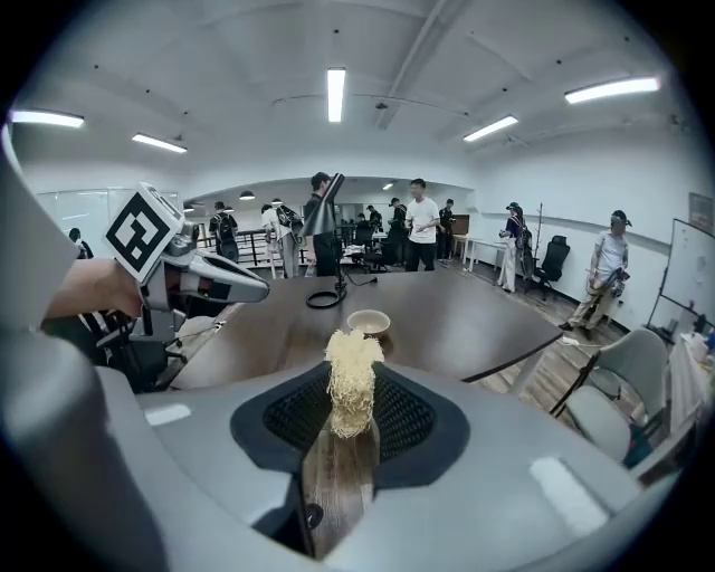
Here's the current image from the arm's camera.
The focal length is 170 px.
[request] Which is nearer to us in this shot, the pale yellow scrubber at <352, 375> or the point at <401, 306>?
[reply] the pale yellow scrubber at <352, 375>
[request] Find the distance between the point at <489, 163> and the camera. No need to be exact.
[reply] about 306cm
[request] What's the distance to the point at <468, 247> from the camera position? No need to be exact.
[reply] about 415cm
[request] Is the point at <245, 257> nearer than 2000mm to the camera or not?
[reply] no
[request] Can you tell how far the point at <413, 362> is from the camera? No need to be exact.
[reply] about 36cm
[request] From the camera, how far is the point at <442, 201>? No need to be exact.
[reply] about 434cm
